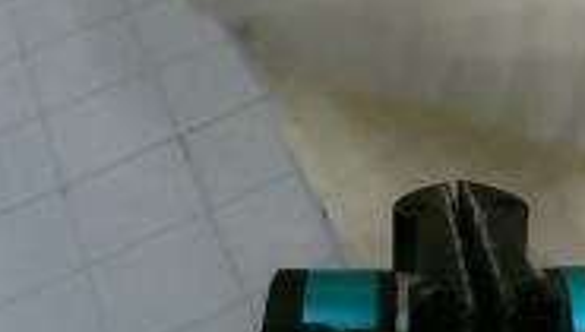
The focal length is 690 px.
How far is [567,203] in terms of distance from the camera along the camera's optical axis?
0.10 m

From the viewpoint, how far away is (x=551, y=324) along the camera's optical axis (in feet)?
0.23

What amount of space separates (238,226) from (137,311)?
23 mm

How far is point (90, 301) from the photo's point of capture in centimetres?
12.4

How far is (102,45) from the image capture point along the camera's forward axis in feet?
0.52

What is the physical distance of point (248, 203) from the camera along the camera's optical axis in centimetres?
12.9

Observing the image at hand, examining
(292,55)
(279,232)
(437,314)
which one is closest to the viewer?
(437,314)

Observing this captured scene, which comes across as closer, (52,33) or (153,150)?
(153,150)

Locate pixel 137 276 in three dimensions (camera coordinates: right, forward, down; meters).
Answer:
(-0.027, 0.125, 0.020)

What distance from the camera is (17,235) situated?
13.5 cm

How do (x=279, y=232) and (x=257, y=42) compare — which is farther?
(x=257, y=42)

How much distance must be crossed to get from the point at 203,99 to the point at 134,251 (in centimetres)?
3.5

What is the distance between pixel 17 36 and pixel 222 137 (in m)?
0.06

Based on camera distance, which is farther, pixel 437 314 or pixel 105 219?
pixel 105 219

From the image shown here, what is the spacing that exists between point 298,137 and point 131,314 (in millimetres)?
45

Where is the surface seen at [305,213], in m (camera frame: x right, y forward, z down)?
(0.003, 0.124, 0.009)

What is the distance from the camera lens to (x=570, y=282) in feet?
0.24

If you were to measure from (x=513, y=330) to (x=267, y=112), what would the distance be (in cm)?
8.0

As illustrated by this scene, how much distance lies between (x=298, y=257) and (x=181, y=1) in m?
0.07

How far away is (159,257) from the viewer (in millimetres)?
126

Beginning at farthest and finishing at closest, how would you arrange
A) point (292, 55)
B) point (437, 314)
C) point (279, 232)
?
point (292, 55), point (279, 232), point (437, 314)

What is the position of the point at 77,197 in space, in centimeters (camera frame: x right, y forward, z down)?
(-4.0, 13.7, 0.6)

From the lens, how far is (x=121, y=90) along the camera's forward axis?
15.0 cm
